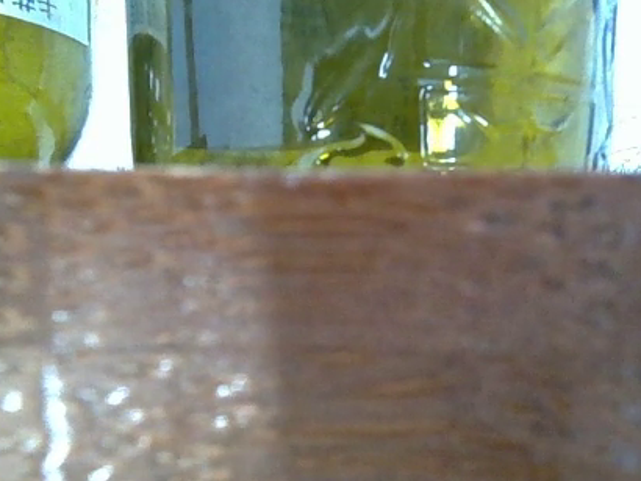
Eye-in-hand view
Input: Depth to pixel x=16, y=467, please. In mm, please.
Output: 35 mm.
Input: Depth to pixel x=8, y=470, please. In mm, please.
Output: 35 mm.
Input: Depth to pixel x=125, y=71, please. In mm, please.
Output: 283 mm.
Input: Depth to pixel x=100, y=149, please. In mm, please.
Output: 284 mm.
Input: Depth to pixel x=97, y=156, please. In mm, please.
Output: 284 mm.
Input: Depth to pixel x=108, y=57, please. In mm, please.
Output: 285 mm.
